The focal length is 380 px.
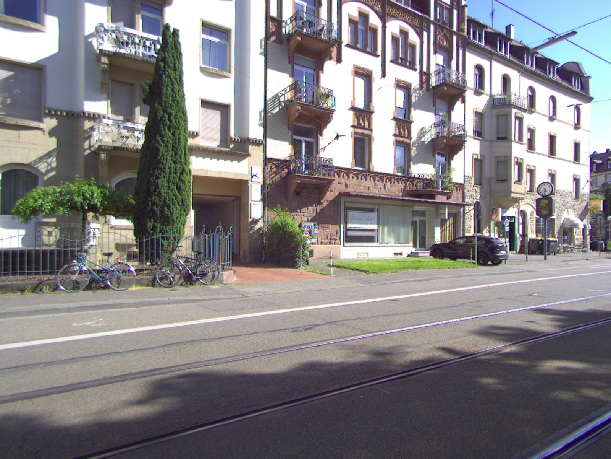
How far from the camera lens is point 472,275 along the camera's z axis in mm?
14988

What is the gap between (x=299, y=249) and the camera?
16.4m

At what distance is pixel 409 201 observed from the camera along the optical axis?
81.6 feet

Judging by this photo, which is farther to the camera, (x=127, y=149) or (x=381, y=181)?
(x=381, y=181)

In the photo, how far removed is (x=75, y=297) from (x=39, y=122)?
29.8ft

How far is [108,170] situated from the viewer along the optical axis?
1475cm

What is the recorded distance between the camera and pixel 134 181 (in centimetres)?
1093

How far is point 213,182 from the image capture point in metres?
18.1

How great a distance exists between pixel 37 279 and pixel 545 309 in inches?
445

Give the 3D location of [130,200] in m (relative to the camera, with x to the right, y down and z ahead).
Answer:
(-5.92, -0.94, 12.59)

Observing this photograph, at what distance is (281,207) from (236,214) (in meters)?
2.56

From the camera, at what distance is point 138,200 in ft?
35.2

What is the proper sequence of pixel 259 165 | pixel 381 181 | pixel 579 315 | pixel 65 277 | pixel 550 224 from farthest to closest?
1. pixel 550 224
2. pixel 381 181
3. pixel 259 165
4. pixel 65 277
5. pixel 579 315

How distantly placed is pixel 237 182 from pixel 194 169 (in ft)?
8.45

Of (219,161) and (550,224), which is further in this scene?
(550,224)

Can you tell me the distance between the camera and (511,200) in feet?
100

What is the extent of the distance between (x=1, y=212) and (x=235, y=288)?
9.79 m

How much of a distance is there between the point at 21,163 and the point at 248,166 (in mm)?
8945

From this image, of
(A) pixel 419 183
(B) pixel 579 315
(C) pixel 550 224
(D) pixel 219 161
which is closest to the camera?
(B) pixel 579 315

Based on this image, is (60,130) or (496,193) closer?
(60,130)

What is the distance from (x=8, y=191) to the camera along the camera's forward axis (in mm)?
13837

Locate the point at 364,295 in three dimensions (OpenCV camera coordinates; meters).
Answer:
(1.51, 1.61, 9.58)

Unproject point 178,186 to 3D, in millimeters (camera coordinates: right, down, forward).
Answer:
(-3785, -1226, 11124)
